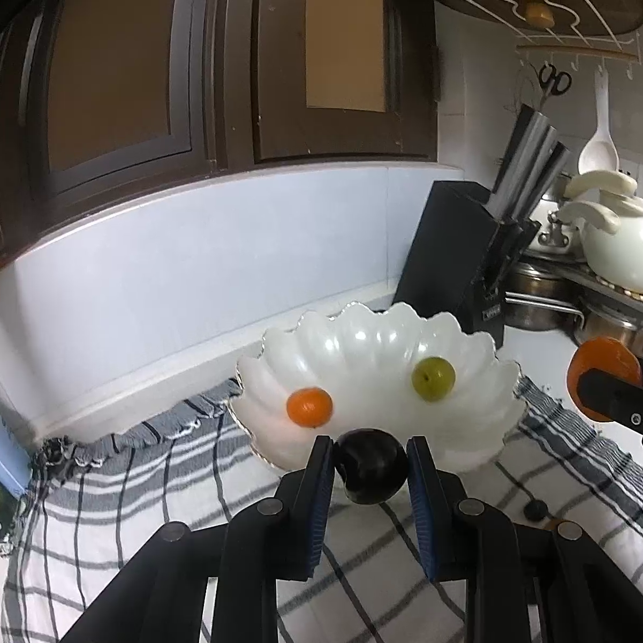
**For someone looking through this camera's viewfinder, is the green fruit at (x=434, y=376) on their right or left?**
right

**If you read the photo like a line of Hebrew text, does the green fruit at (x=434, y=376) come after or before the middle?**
before

